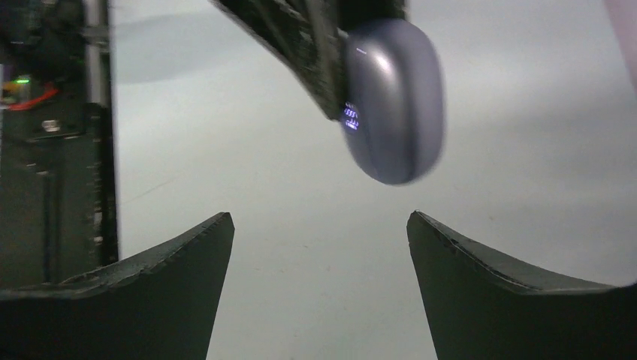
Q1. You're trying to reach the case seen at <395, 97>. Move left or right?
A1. right

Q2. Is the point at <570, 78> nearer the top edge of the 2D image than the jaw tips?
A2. yes

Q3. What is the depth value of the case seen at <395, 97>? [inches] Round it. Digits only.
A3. 4

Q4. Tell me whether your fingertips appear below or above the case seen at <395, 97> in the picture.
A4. below

